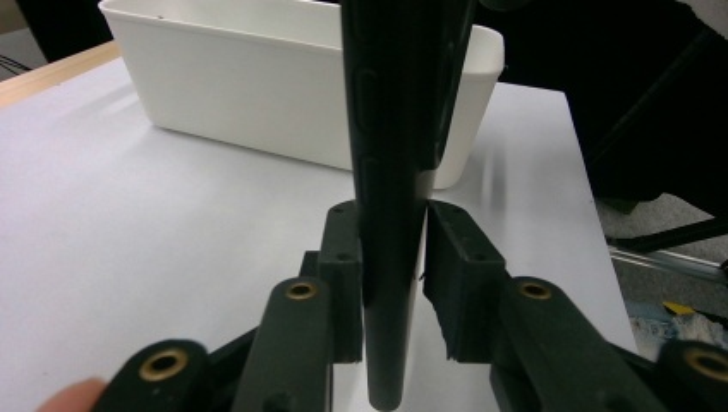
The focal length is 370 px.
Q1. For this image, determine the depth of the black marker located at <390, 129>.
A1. 6.1 cm

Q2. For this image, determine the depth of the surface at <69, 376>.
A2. 16.5 cm

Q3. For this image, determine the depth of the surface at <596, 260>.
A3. 24.6 cm

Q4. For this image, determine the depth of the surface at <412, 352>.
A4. 18.8 cm

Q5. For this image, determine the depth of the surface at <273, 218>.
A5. 25.3 cm

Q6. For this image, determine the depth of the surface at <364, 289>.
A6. 8.7 cm

